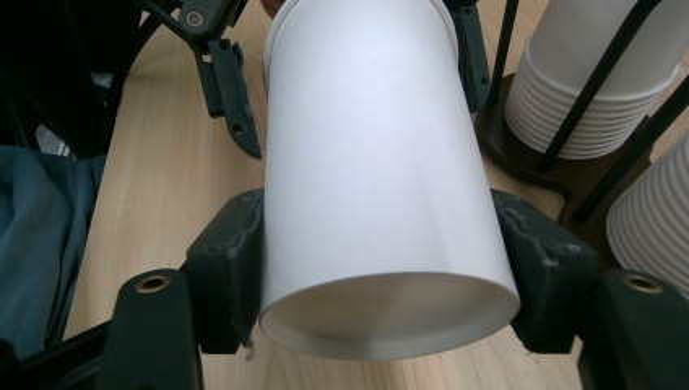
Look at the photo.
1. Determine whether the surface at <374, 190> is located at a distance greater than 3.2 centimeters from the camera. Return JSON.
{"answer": true}
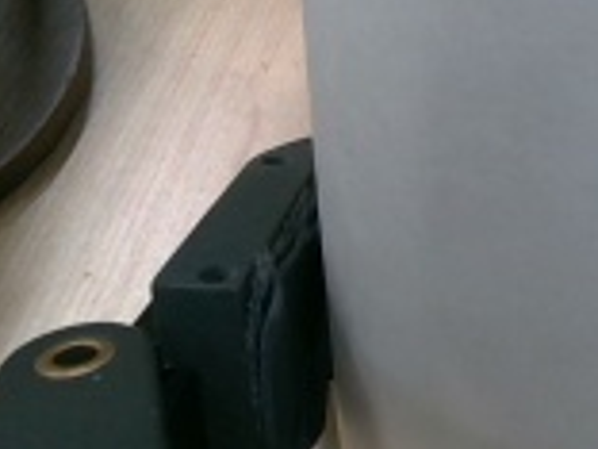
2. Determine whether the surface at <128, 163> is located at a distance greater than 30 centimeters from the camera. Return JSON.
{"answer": false}
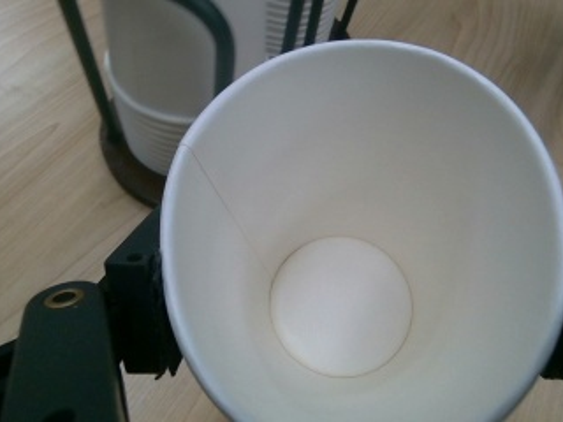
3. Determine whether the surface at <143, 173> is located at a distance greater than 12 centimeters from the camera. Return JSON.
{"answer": true}
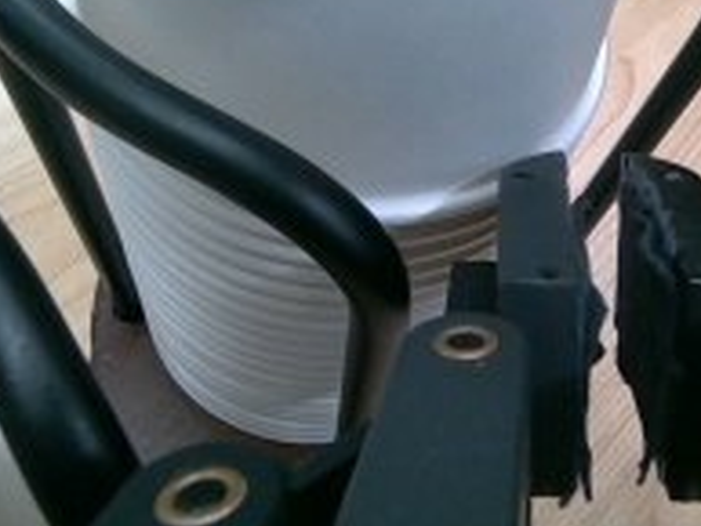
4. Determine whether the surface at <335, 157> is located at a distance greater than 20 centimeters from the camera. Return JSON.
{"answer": false}
